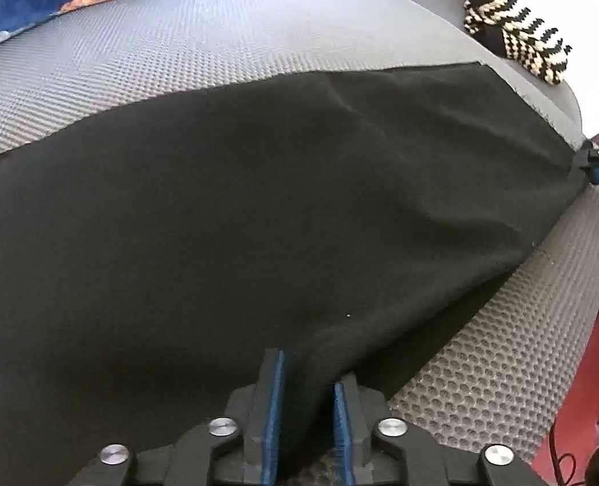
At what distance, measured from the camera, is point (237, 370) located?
0.122 meters

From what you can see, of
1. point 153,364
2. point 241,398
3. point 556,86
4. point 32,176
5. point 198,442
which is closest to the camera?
point 198,442

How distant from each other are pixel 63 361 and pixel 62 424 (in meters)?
0.024

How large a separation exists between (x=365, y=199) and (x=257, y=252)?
6.3cm

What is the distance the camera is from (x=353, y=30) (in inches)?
12.95

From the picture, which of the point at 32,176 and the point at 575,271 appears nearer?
the point at 32,176

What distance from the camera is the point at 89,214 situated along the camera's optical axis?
141 millimetres

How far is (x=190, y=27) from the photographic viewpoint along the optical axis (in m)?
0.277

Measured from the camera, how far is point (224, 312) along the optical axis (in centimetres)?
13.3

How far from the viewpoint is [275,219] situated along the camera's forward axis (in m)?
0.160

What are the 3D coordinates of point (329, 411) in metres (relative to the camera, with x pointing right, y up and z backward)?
(0.010, -0.059, -0.115)

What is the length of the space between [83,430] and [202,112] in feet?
0.539

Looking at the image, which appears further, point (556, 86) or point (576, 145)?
point (556, 86)

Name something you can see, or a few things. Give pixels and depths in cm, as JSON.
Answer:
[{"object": "pants", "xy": [199, 235], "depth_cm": 14.8}]

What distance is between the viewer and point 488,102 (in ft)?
0.906

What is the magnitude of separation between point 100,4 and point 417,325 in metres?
0.451

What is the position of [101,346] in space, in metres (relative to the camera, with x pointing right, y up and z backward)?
(-0.074, -0.037, -0.114)

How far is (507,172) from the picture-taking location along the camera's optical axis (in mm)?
226
